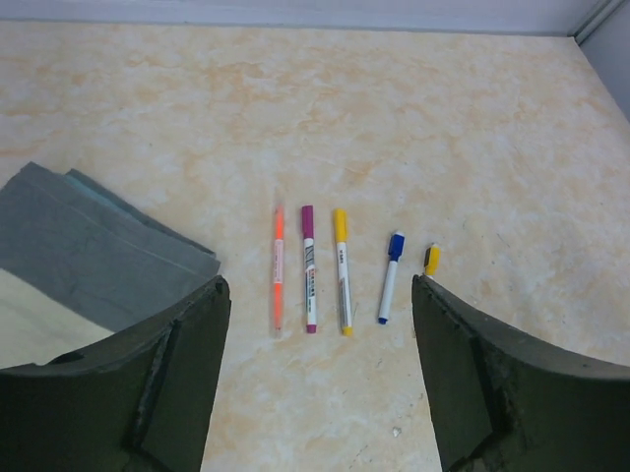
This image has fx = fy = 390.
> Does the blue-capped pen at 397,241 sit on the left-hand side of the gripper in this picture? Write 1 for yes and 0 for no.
0
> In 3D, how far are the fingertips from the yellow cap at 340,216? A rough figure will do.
288 millimeters
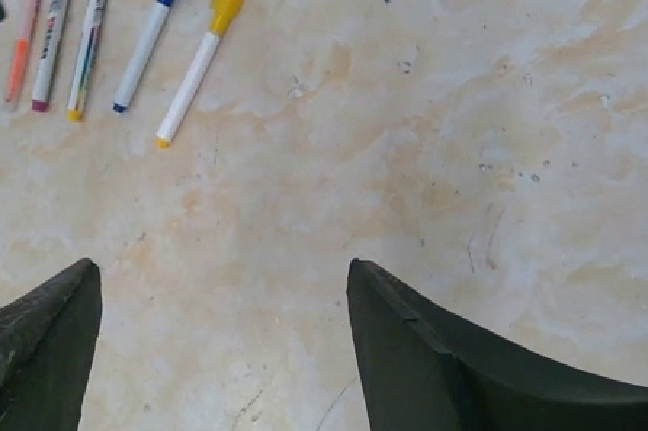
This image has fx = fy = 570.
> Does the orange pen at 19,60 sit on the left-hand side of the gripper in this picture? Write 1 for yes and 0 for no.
1
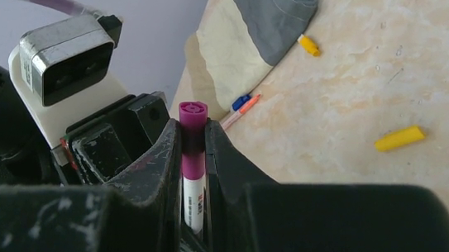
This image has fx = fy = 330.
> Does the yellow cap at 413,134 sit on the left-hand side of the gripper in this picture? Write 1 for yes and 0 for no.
0
